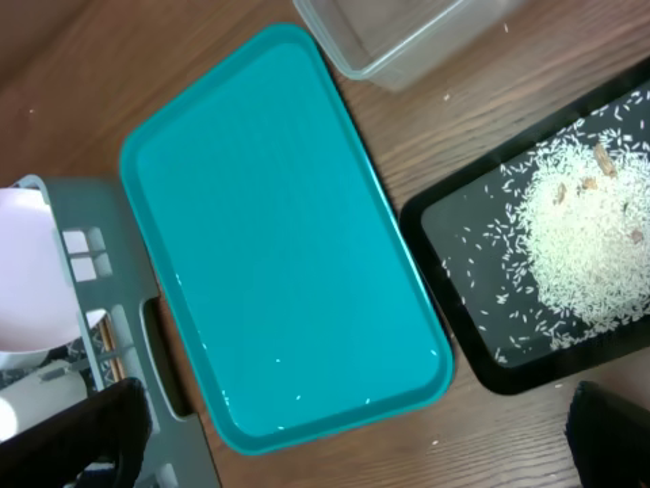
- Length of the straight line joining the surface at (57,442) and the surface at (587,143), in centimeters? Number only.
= 39.4
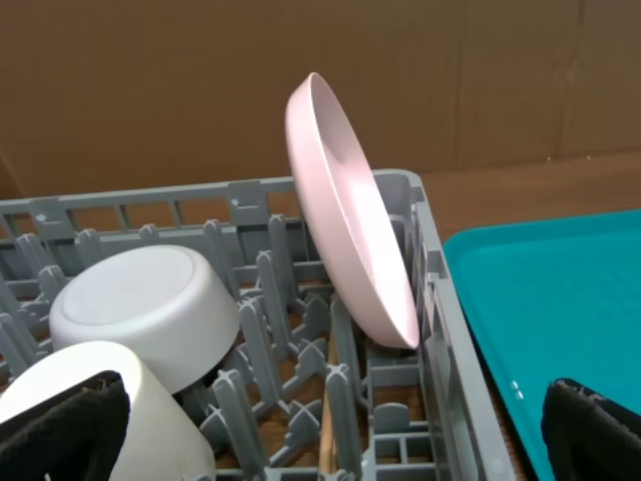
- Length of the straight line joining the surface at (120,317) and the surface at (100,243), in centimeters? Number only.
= 19.9
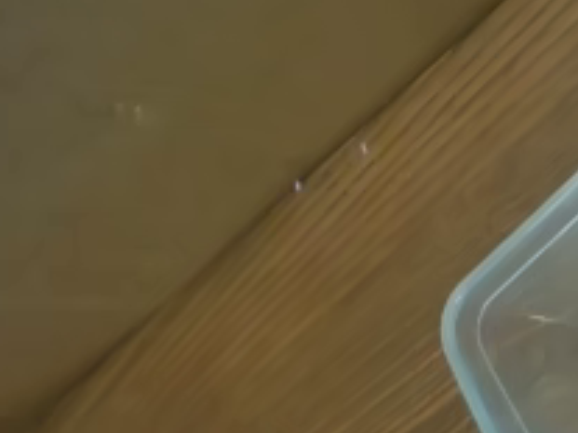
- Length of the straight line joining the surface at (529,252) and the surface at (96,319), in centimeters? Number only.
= 34.7
